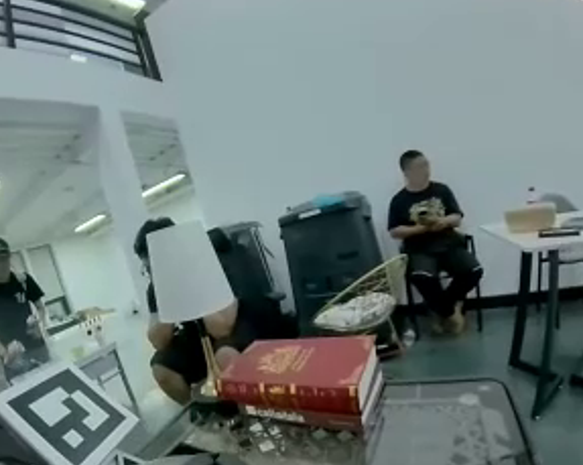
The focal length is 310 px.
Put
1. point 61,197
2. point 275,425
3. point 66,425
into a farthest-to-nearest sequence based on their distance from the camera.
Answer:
1. point 61,197
2. point 275,425
3. point 66,425

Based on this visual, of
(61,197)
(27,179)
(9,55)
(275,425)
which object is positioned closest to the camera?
(275,425)

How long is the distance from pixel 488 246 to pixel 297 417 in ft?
7.677

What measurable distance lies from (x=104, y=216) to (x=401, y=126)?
4.230 m

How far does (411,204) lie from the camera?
7.425 feet

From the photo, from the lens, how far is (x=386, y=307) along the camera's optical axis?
1420mm

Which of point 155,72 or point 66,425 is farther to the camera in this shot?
point 155,72

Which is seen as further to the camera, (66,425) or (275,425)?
(275,425)

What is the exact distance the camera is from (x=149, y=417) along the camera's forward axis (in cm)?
167.8

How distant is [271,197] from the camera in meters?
2.816

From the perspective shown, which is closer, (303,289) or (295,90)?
(303,289)

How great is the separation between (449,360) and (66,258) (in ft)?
16.924

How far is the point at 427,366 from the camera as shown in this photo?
66.14 inches

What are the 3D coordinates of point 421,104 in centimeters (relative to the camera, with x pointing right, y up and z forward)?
(98.9, 97.4, 235.1)

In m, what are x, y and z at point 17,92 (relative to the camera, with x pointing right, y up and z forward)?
(-1.766, 1.095, 1.577)

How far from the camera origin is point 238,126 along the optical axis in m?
2.856

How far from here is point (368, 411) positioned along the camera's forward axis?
0.435 meters

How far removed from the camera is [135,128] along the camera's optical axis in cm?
297.6

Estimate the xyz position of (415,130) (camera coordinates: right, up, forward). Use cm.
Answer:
(94.0, 77.7, 238.4)

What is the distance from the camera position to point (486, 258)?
2.270m

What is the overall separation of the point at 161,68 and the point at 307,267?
273.7 centimetres

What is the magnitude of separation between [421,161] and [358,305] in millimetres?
1230

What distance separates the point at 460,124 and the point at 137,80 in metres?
2.766
